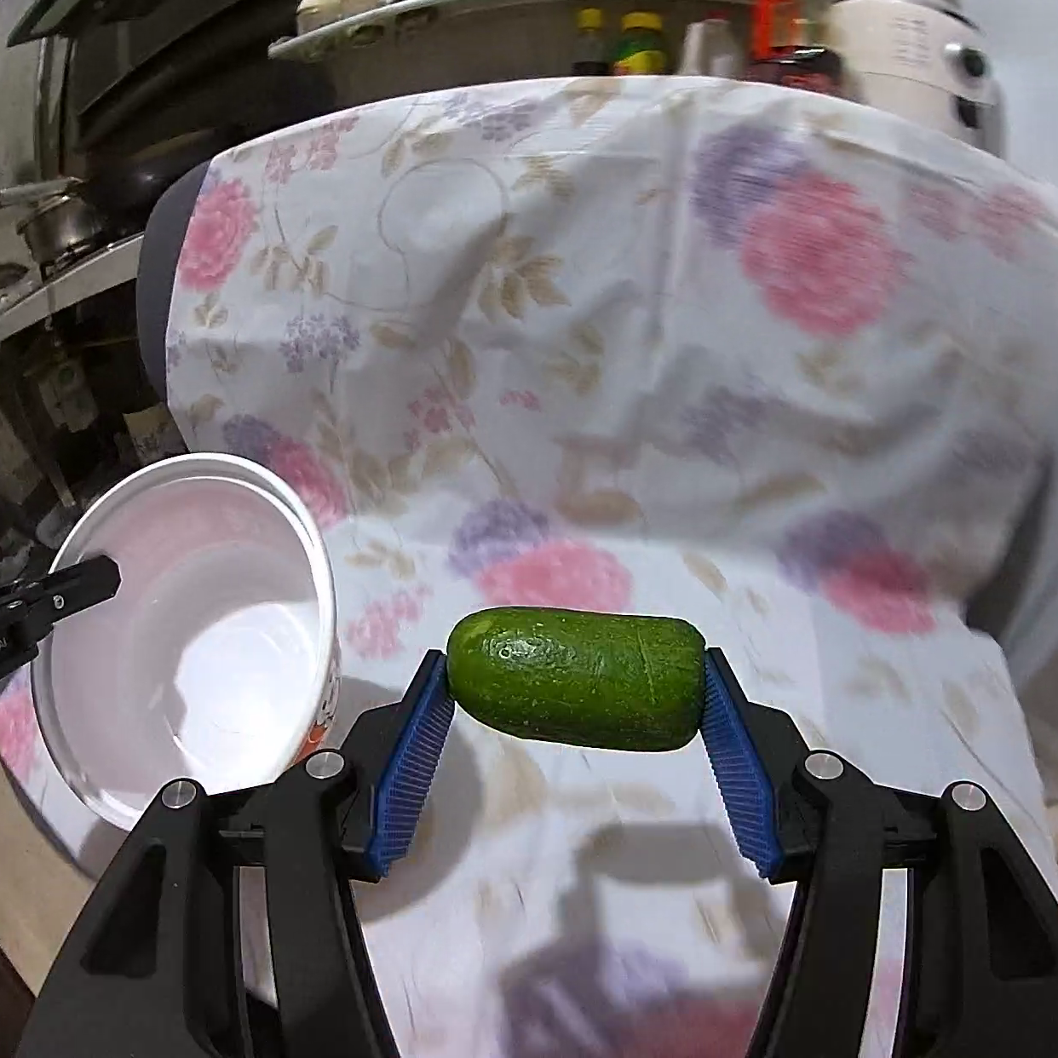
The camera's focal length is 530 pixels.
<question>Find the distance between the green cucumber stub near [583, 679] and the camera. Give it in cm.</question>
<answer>Somewhere near 10.8 cm.</answer>
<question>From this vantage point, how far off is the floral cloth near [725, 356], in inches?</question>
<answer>Estimated at 12.4 in.</answer>
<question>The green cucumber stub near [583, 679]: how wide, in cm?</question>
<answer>About 3.0 cm, judging by the image.</answer>
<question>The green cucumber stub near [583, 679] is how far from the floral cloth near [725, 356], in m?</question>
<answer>I'd say 0.269 m.</answer>
